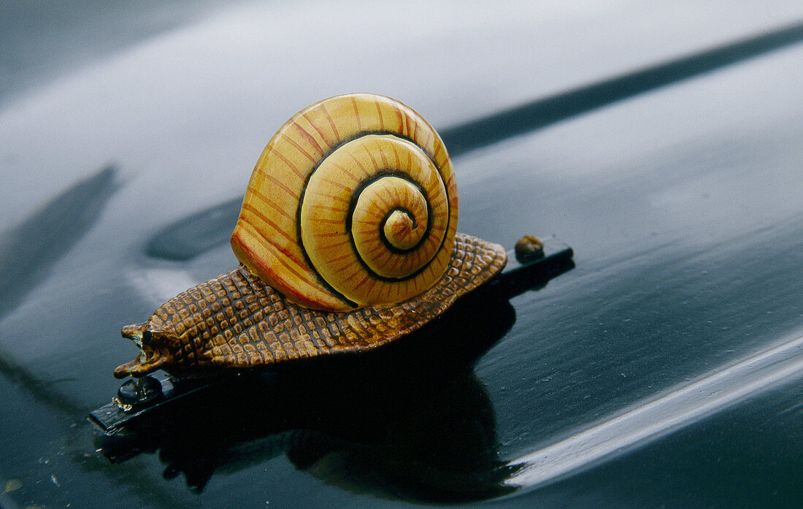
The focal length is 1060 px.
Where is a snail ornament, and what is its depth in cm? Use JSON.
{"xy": [326, 248], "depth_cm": 23.9}
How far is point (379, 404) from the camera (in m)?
0.239
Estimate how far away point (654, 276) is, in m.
0.280
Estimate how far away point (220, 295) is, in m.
0.237
